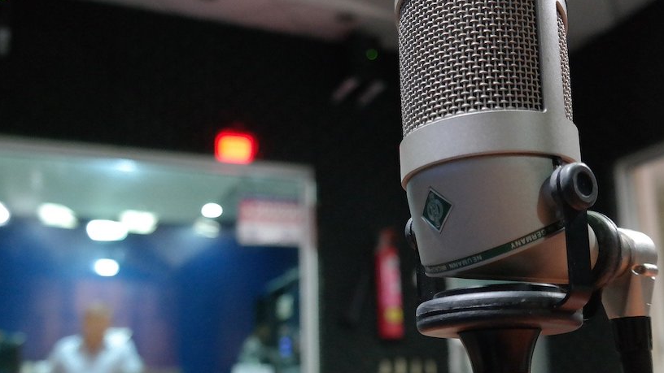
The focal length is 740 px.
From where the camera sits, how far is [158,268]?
620cm

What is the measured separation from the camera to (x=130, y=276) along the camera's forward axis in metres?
6.08

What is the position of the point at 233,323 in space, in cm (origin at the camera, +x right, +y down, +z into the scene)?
(-75, 105, 566)

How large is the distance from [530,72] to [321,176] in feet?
11.9

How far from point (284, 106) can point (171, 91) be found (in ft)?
2.08

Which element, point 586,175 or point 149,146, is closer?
point 586,175

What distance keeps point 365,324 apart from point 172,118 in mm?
1532

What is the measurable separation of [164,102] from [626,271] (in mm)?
3596

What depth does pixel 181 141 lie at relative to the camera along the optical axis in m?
3.91

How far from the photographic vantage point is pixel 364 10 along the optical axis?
12.6ft

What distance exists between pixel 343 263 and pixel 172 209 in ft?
4.78

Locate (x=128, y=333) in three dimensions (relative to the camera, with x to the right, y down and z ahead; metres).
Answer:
(-1.49, 1.08, 5.45)

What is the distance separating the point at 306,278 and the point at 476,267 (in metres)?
3.59

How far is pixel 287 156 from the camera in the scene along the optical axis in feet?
13.5

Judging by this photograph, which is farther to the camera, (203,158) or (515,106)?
(203,158)

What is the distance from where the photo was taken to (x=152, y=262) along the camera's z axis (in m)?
6.17

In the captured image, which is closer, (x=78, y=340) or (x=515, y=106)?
(x=515, y=106)

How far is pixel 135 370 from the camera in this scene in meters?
4.34

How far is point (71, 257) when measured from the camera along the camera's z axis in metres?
5.99

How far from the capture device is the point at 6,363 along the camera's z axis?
13.2ft

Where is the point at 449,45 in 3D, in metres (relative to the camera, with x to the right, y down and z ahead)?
(0.09, -0.11, 0.58)

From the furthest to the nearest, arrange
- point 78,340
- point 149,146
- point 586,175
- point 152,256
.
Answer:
point 152,256
point 78,340
point 149,146
point 586,175

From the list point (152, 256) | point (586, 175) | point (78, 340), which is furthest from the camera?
point (152, 256)
